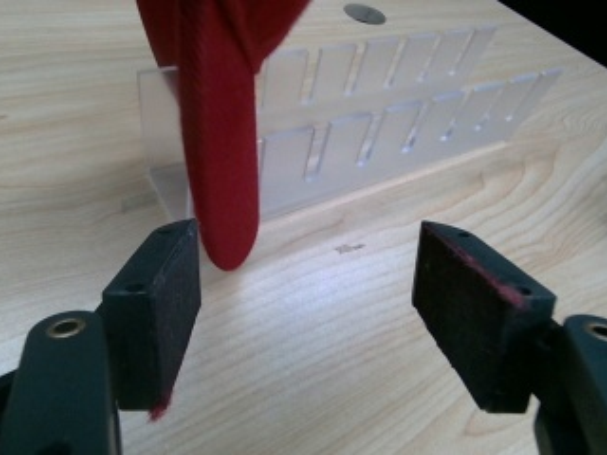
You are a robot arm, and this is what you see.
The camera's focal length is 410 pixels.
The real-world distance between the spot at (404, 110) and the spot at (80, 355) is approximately twenty-four centimetres.
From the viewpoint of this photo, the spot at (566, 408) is seven centimetres away.
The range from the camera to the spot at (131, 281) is seven centimetres.
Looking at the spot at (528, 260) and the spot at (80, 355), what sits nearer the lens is the spot at (80, 355).
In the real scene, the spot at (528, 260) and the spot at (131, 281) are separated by thirty-one centimetres, point to point.
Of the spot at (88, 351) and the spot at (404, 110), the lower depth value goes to the spot at (88, 351).
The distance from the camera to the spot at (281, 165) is twenty-four centimetres.
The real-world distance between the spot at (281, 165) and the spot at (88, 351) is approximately nineteen centimetres.
